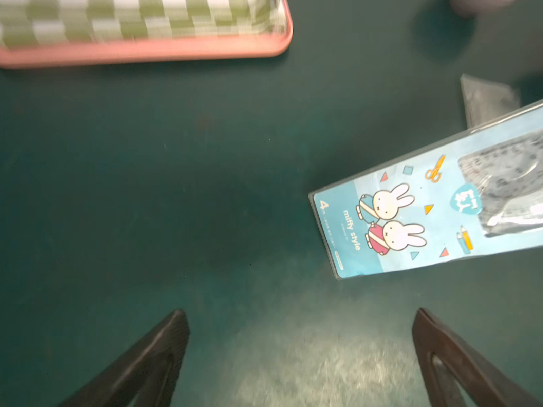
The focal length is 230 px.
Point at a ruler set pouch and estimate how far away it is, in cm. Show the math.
Location: (522, 182)
Edge pixels: (467, 131), (507, 251)
Apparent size = sqrt((507 - 467)^2 + (251 - 131)^2) = 126 px
Physical size ≈ 7.8 cm
Depth = focal length * physical size / apparent size = 230 * 7.8 / 126 = 14.2 cm
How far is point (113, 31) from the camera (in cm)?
23.2
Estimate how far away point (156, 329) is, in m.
0.08
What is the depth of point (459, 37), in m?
0.34
